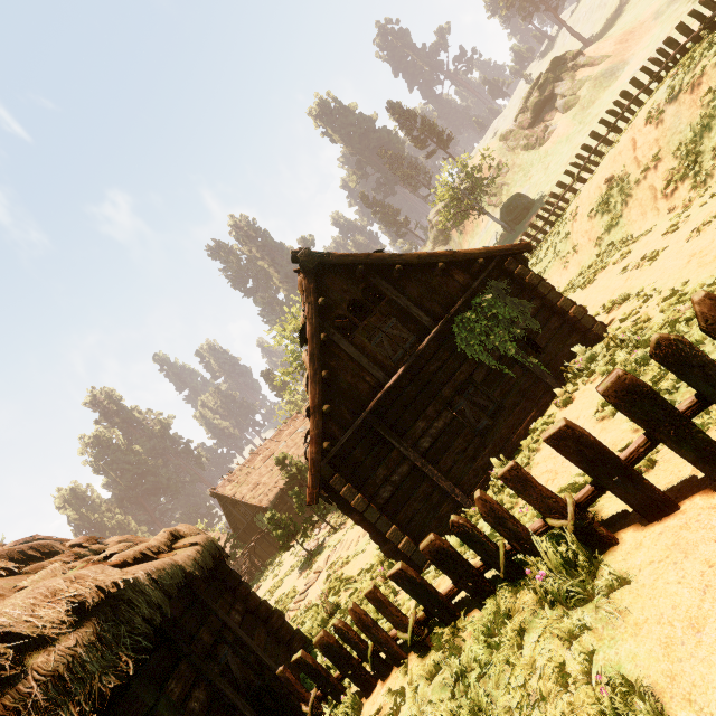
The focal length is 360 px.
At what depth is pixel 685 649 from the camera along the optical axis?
222 centimetres

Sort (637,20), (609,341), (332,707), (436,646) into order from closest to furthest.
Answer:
(436,646), (332,707), (609,341), (637,20)

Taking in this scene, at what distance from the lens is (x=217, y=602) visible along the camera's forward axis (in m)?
7.96

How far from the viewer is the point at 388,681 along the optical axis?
15.1 ft

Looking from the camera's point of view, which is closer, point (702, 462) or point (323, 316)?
point (702, 462)

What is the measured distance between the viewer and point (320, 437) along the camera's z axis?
29.5 feet

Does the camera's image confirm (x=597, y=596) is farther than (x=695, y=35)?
No

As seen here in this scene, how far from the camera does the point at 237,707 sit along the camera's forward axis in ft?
17.5

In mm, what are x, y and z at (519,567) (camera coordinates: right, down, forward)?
(1658, 2151, 3672)

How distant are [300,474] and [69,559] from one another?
78.6ft

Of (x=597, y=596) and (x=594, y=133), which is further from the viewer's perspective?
(x=594, y=133)

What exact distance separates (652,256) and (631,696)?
1259 centimetres

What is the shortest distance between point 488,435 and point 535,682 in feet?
22.7

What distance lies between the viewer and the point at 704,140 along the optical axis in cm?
1167

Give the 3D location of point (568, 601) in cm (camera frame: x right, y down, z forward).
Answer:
(176, 203, 298)

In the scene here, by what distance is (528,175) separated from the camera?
44844 mm

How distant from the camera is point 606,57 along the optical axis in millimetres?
40500

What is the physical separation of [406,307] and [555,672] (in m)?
8.47

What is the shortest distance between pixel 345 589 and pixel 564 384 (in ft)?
30.2

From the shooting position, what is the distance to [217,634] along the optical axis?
680 centimetres

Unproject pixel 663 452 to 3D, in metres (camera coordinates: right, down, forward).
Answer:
(3.62, 1.12, 4.23)

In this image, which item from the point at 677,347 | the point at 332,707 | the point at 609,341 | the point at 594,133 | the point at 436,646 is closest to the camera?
the point at 677,347

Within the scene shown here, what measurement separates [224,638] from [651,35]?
5688cm
